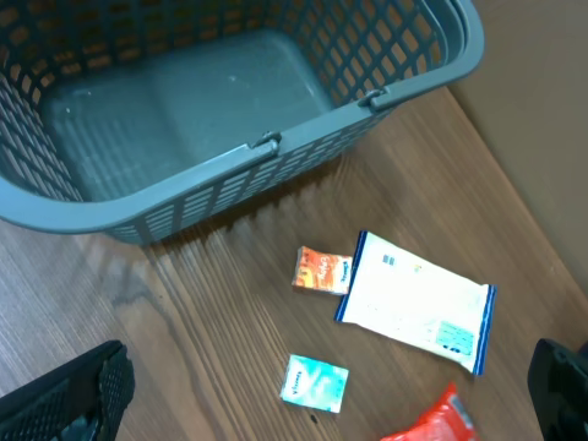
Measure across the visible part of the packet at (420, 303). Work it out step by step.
Physical size ≈ 12.0 cm
Edges: (406, 342), (435, 266)
Size in pixels = √((435 − 406)² + (342 − 266)²) = 81 px
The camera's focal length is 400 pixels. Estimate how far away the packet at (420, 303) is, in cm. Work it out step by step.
Depth = focal length × physical size ÷ size in pixels = 400 × 12.0 ÷ 81 = 59.3 cm
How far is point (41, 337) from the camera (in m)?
0.433
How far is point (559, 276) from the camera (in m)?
0.706
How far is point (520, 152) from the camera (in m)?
0.699
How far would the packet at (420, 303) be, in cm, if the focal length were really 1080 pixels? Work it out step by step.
Depth = focal length × physical size ÷ size in pixels = 1080 × 12.0 ÷ 81 = 160.0 cm
